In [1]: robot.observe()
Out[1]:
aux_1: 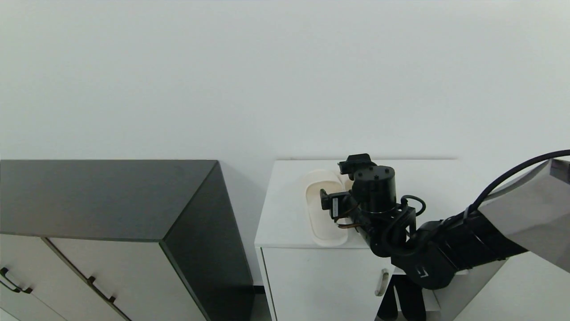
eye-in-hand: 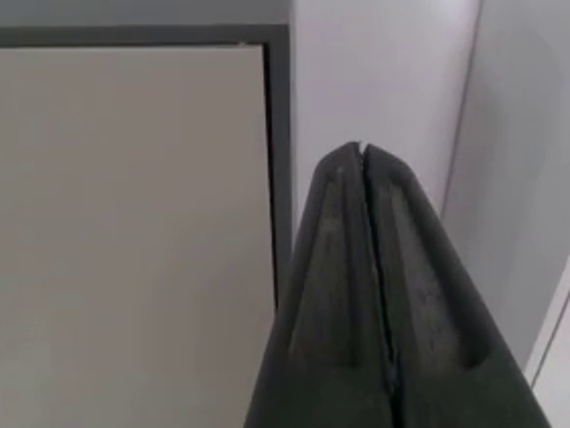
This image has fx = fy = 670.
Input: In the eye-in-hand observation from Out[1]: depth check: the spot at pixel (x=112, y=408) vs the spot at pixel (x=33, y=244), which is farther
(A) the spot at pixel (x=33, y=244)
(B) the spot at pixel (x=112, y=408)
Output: (B)
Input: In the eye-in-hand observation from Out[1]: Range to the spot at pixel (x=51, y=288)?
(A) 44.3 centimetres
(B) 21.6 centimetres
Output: (A)
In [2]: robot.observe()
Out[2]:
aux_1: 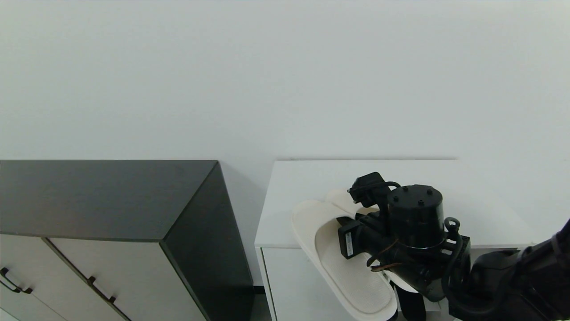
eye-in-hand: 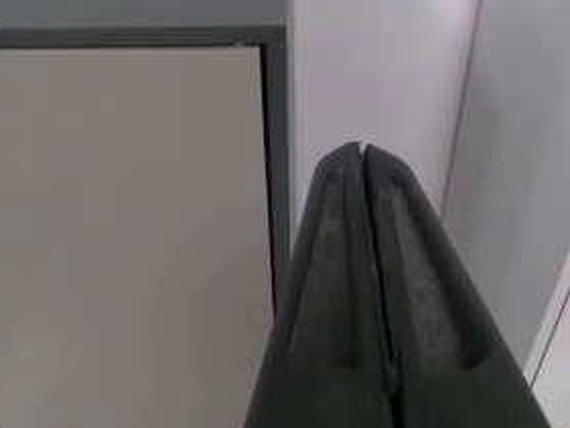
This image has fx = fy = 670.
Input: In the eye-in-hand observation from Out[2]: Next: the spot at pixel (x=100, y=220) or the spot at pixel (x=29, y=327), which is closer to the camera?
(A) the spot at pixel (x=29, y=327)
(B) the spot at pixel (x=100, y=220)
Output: (B)
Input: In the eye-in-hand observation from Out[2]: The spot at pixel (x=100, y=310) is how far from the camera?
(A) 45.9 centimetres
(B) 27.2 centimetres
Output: (A)
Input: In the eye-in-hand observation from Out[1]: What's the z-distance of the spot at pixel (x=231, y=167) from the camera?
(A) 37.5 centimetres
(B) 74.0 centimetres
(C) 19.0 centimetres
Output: (A)
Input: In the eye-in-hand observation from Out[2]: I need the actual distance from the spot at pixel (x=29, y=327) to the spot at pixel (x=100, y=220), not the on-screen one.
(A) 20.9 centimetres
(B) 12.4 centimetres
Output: (B)
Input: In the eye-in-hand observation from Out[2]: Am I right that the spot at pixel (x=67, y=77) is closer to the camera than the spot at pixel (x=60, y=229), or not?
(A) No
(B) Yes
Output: (B)
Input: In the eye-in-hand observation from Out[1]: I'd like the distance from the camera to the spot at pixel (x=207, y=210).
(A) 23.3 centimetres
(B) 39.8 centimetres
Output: (B)
